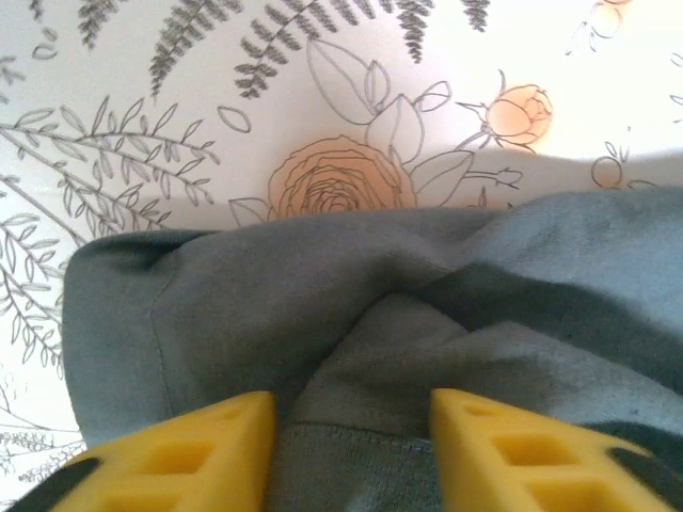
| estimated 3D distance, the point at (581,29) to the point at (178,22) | 0.107 m |
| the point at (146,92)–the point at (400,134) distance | 0.065 m |
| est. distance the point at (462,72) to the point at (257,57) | 0.054 m |
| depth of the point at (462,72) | 0.112 m |
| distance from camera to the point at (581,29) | 0.114 m |
